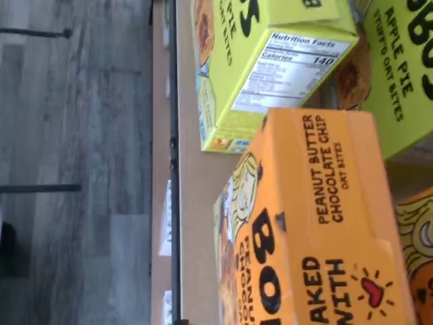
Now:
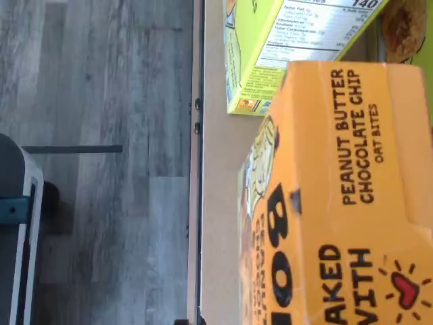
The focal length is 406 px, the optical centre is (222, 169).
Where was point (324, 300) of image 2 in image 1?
[309, 303]
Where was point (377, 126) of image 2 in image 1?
[342, 160]
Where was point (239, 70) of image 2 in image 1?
[214, 112]
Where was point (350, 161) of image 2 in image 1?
[322, 188]
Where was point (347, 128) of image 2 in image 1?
[318, 161]
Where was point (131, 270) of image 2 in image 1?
[91, 313]
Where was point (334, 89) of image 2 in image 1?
[306, 130]
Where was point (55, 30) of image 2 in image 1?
[13, 70]
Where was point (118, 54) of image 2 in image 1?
[77, 94]
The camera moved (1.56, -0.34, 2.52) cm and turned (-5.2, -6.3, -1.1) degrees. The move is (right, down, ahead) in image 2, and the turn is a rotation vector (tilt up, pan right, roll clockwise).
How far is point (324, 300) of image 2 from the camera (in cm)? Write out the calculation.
Match in image 1: (309, 303)
Lens distortion: small
Corrected for the turn = (309, 303) rotated by (5.2, 6.3, 1.1) degrees = (352, 269)
Shift in y = 269 - 300 = -31 px
Pixels from centre = 269 - 169 = 100 px
Depth = (focal length · move down - pixels from centre · move ahead) / shift = (406 · (-0.34) - 100 · 2.52) / (-31) = (-138.04 - 252) / (-31) = -390.04 / (-31) = 12.6 cm
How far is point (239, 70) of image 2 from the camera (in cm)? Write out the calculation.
Match in image 1: (214, 112)
Lens distortion: small
Corrected for the turn = (214, 112) rotated by (5.2, 6.3, 1.1) degrees = (261, 74)
Shift in x = 261 - 239 = 22 px
Pixels from centre = 261 - 222 = 39 px
Depth = (focal length · move right - pixels from centre · move ahead) / shift = (406 · 1.56 - 39 · 2.52) / 22 = (633.36 - 98.28) / 22 = 535.08 / 22 = 24.3 cm
